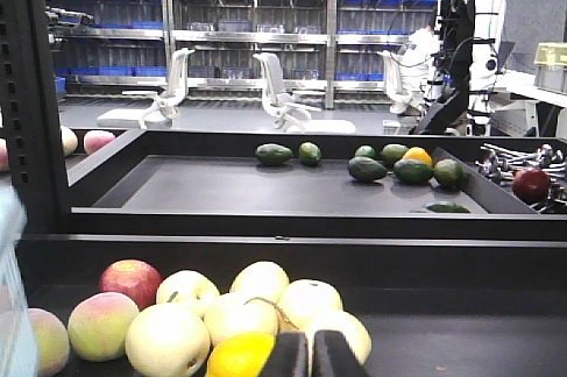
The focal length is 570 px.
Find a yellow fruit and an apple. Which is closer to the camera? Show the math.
Yellow fruit: pixel (236, 361), depth: about 56.2 cm
Apple: pixel (100, 320), depth: about 63.1 cm
Depths: 56.2 < 63.1
Closer to the camera: yellow fruit
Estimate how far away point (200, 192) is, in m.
1.256
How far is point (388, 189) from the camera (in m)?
1.339
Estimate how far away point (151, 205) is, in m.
1.156
